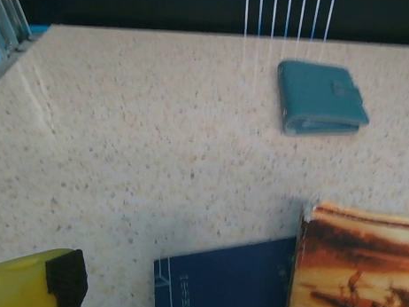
distance camera to the small blue-green wallet at (320,98) = 0.33 m.
TCP correction for the dark blue book at (218,303) = Left: 0.02 m, then down: 0.10 m.
gripper-frame in-plane end effector move to the brown picture book at (360,285) = Right: 0.06 m, then down: 0.08 m.
